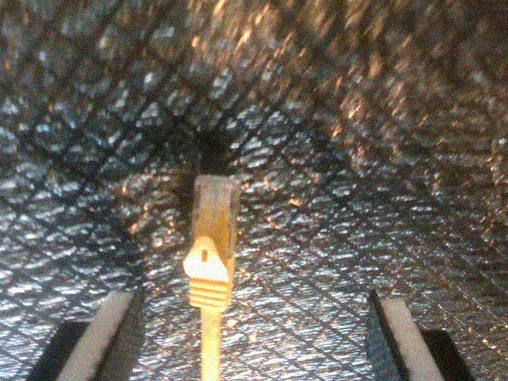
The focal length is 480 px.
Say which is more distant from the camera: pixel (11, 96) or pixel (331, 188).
pixel (331, 188)
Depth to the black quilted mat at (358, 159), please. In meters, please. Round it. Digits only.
0.14
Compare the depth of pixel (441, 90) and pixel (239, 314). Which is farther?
pixel (239, 314)
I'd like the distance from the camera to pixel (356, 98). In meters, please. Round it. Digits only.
0.13
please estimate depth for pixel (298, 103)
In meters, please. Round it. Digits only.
0.13
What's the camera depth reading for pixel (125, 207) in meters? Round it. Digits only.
0.14
